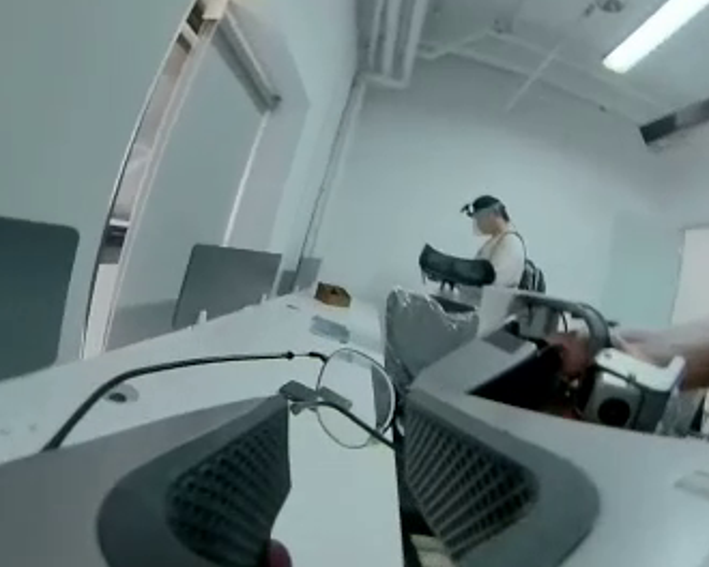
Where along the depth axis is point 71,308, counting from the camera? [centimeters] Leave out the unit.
59.3
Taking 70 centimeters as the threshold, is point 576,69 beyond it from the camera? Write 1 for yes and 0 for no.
1
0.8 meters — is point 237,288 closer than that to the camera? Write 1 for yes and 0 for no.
0
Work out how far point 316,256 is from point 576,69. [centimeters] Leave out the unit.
234.1
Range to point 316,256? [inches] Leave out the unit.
93.7
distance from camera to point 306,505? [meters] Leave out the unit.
0.376
